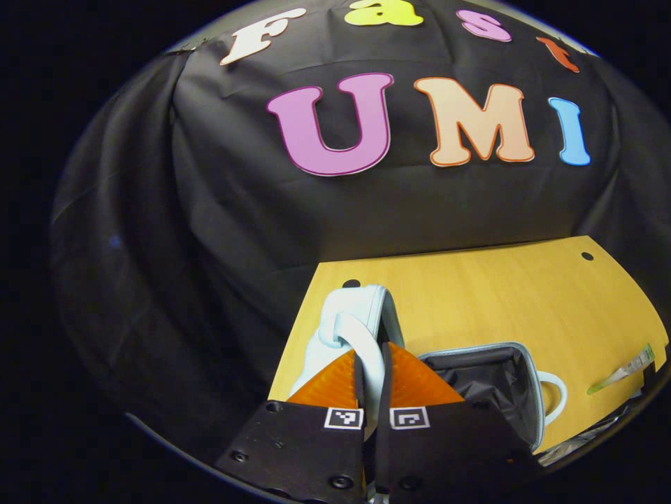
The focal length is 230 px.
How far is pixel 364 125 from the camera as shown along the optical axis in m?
0.274

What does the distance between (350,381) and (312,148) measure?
337 millimetres

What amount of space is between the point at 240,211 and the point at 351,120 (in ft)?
0.929

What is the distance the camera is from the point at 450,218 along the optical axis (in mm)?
366

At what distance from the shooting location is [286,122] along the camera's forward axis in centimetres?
28.5

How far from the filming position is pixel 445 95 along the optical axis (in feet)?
0.705

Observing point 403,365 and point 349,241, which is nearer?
point 403,365

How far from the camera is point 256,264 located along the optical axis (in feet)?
1.693

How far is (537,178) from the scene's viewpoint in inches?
10.40

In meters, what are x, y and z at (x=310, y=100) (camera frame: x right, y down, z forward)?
(-0.049, -0.247, 0.253)

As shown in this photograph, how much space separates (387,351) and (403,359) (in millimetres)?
13

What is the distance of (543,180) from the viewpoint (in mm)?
262

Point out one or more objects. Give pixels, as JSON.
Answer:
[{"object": "small light-blue hard-shell suitcase", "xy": [489, 381]}, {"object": "lid", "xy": [356, 318]}]

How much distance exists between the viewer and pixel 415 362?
0.107m

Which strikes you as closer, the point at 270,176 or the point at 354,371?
the point at 354,371

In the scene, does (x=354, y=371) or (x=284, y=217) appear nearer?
(x=354, y=371)

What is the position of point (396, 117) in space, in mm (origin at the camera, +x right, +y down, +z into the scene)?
(77, -219, 258)

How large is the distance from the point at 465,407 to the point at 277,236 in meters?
0.440
